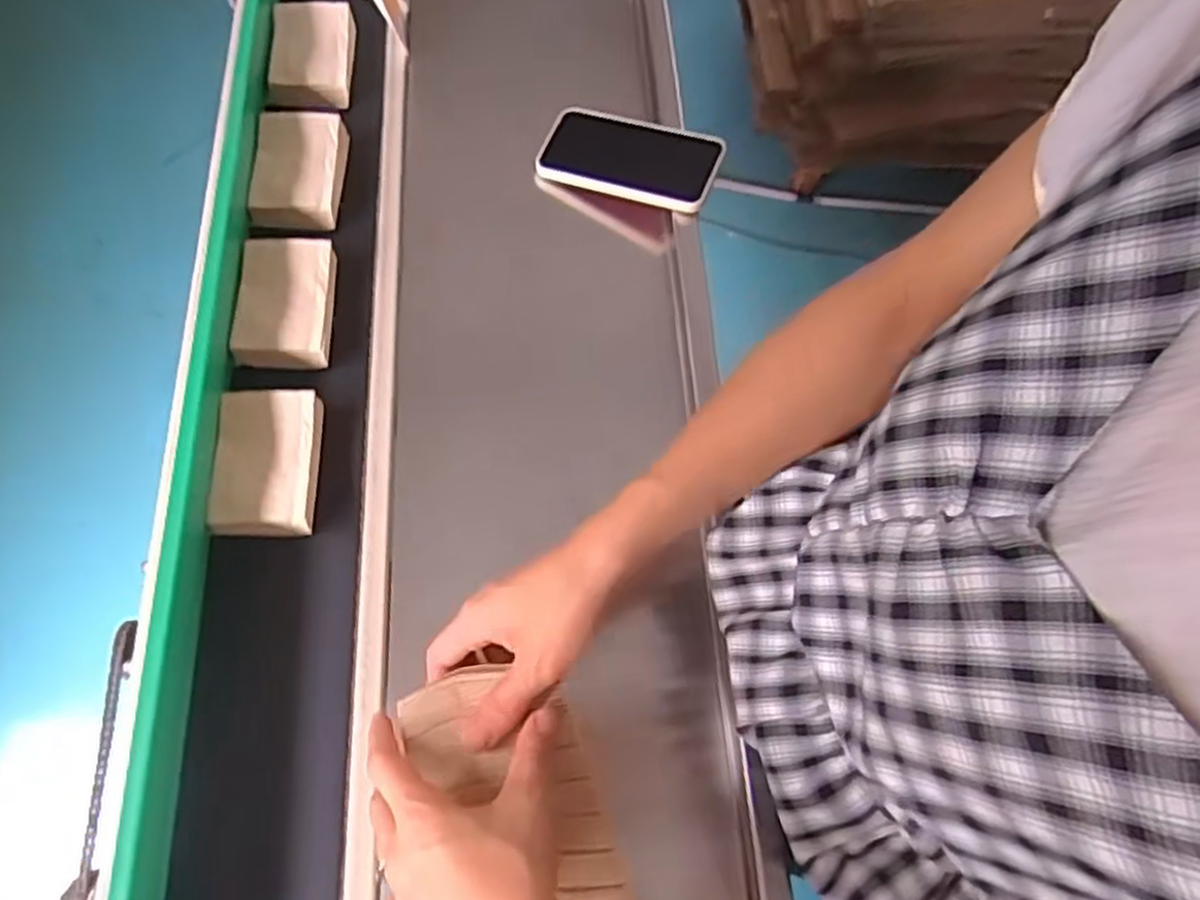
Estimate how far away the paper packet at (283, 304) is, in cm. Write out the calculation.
Edge pixels: (282, 238), (282, 369)
Physical size across the view ≈ 10.2 cm
Size in the image = 369 − 238 = 131 px
Focal length ≈ 770 px
Distance from the camera = focal length × physical size ÷ size in the image = 770 × 10.2 ÷ 131 = 60.0 cm
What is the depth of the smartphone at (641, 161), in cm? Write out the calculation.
Edge pixels: (543, 142), (714, 179)
Physical size across the view ≈ 15.4 cm
Size in the image = √((714 − 543)² + (179 − 142)²) = 175 px
Distance from the camera = focal length × physical size ÷ size in the image = 770 × 15.4 ÷ 175 = 67.8 cm
